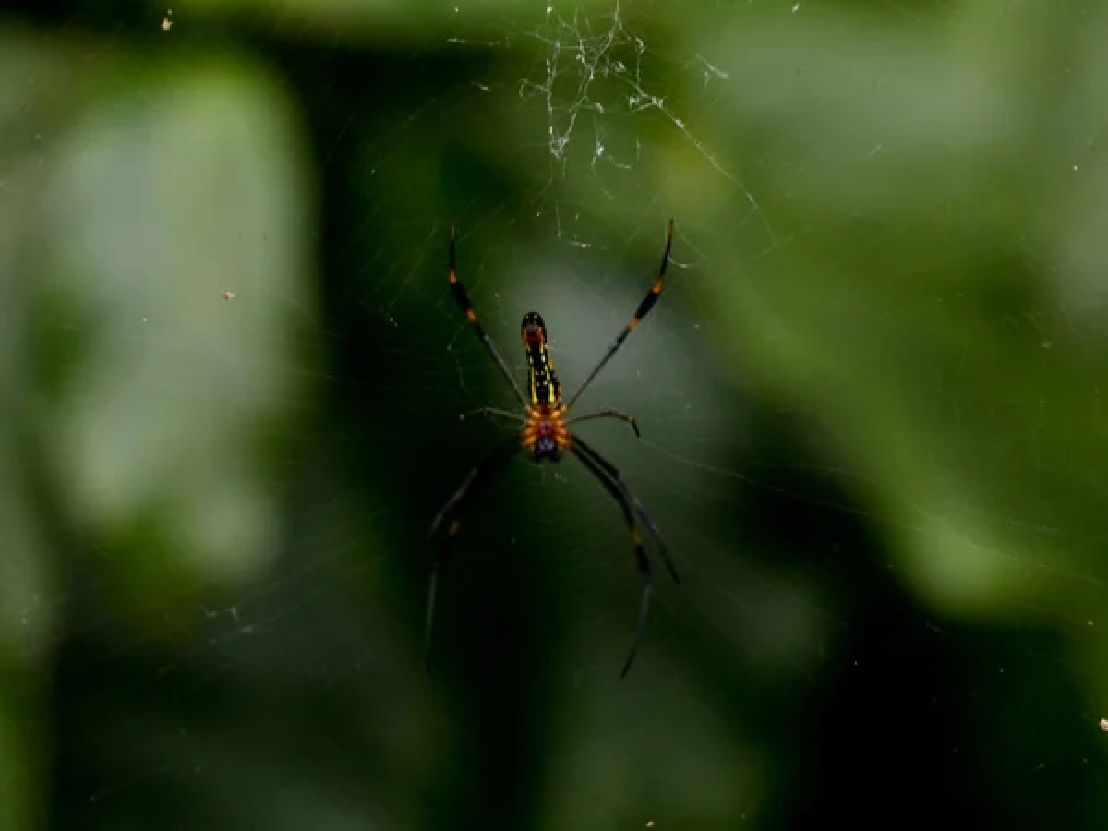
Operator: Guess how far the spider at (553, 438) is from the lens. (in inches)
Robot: 17 inches
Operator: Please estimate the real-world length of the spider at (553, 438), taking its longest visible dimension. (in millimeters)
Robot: 120 millimeters
